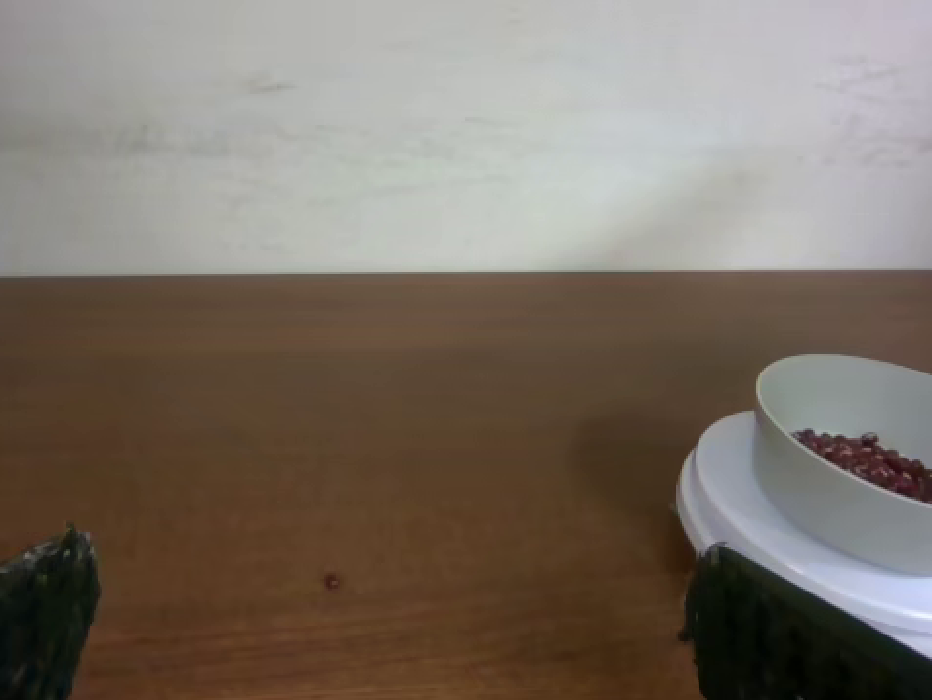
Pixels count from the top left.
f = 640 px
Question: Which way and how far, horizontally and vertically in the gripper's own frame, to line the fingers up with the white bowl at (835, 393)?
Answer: In the gripper frame, pointing the fingers straight at the white bowl at (835, 393) calls for a shift of 9.1 inches to the right and 3.8 inches down.

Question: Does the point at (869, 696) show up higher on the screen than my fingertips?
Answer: No.

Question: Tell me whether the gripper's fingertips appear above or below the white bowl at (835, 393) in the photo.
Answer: The gripper's fingertips appear below the white bowl at (835, 393) in the photo.

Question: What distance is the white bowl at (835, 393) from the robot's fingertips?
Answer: Distance from the claw tips to the white bowl at (835, 393) is estimated at 13.2 inches.

